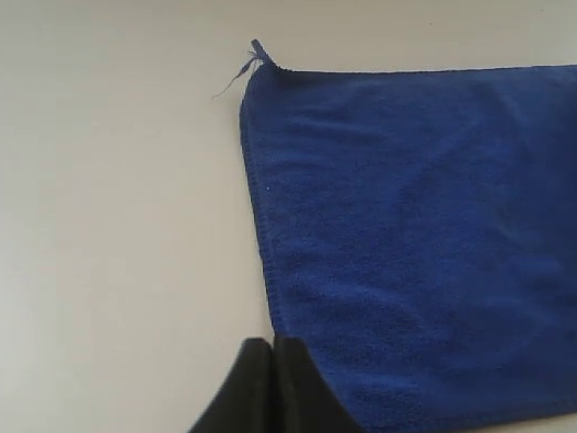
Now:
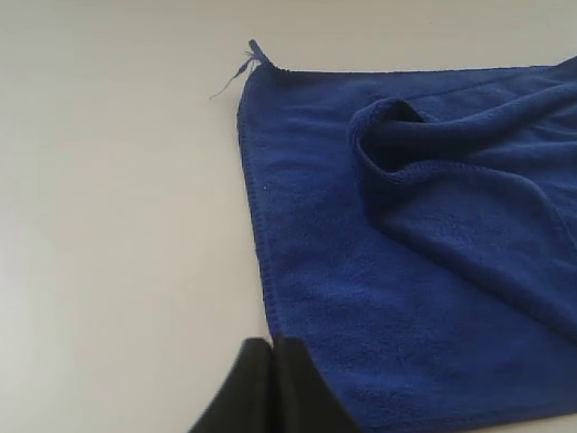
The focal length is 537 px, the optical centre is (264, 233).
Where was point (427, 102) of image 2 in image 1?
[430, 102]
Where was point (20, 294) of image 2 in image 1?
[23, 294]
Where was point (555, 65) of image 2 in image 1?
[559, 65]
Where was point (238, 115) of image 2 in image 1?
[240, 115]
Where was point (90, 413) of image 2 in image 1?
[94, 414]
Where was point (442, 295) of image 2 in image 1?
[447, 295]
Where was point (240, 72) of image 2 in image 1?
[242, 72]
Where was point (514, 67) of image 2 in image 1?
[516, 67]
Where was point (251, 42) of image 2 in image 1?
[253, 41]
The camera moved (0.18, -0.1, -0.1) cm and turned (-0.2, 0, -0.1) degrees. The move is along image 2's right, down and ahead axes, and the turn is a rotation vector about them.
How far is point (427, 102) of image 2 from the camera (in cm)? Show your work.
Same point in image 1: (430, 102)
Lens distortion: small
With the camera's turn undone = (430, 102) rotated by (0.2, 0, 0.1) degrees = (430, 100)
Shift in x = 430 − 427 = 3 px, too small to triangulate
Estimated depth ≈ 42.5 cm
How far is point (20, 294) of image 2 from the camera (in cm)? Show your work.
Same point in image 1: (23, 294)
Lens distortion: small
With the camera's turn undone = (23, 294) rotated by (0.2, 0, 0.1) degrees = (23, 292)
Shift in x = 23 − 20 = 3 px, too small to triangulate
Estimated depth ≈ 27.7 cm
